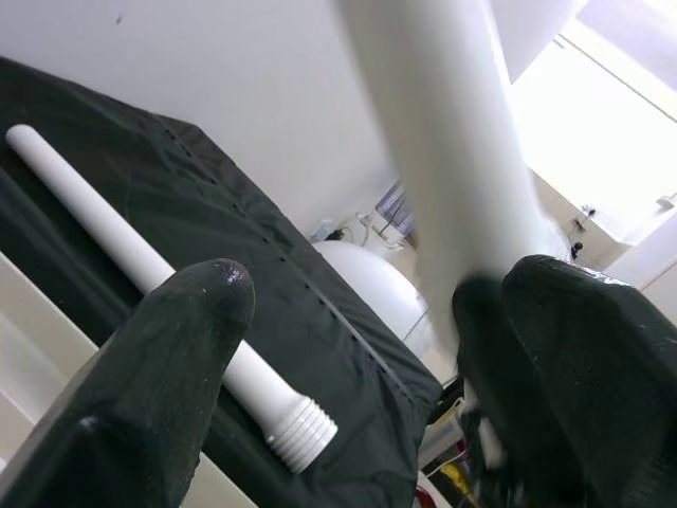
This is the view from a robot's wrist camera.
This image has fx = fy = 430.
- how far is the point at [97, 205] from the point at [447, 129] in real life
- 14.5 in
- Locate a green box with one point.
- This image doesn't seem to have a green box in it.
